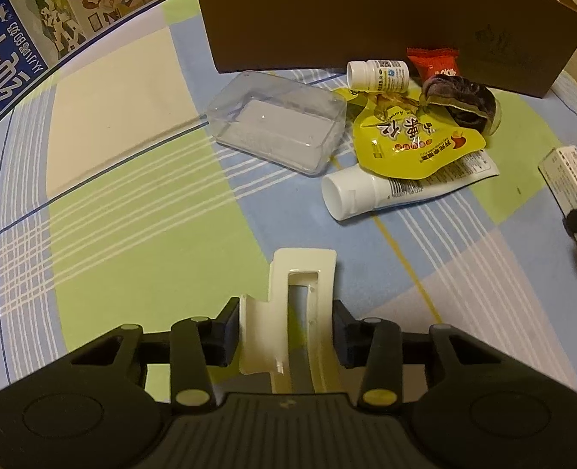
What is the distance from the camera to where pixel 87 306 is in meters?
0.17

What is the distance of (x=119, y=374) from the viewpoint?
0.06 m

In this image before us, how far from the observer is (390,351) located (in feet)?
0.27

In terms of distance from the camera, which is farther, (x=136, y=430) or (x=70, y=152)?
(x=70, y=152)

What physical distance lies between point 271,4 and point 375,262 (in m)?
0.19

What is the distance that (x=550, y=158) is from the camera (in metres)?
0.19

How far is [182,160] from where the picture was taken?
0.22m

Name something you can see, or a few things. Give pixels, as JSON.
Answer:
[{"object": "cream plastic clip", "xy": [290, 299]}]

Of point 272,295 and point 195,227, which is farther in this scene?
point 195,227

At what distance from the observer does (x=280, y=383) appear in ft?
0.43

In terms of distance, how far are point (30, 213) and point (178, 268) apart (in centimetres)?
15.6

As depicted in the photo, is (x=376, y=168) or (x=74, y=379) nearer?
(x=74, y=379)

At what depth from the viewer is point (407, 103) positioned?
202 mm

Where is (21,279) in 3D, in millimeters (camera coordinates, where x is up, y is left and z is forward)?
(-36, 207, 182)

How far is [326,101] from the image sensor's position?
8.33 inches

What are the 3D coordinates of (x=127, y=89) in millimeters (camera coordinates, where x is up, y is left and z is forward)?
(135, 151, 249)

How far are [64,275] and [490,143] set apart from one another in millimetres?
339

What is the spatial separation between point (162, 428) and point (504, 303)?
19.8 centimetres
